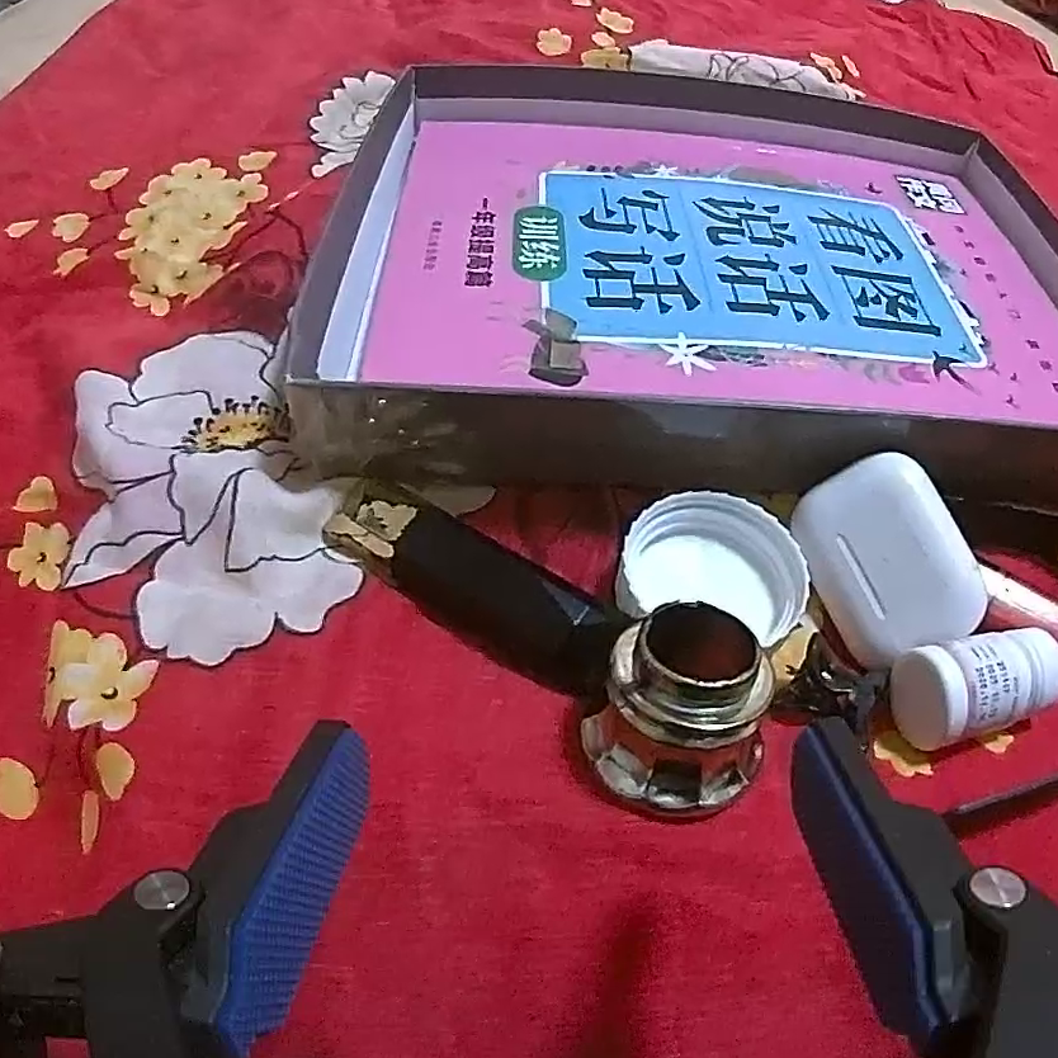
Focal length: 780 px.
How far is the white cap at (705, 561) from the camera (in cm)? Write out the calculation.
True size ≈ 5.2 cm
Edge pixels: (625, 540), (810, 589)
Size in pixels = √((810 − 625)² + (589 − 540)²) = 191 px
Depth = focal length × true size ÷ size in pixels = 780 × 5.2 ÷ 191 = 21.2 cm
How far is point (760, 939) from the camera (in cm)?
15.3
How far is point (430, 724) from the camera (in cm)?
17.8
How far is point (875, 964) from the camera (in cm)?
7.6
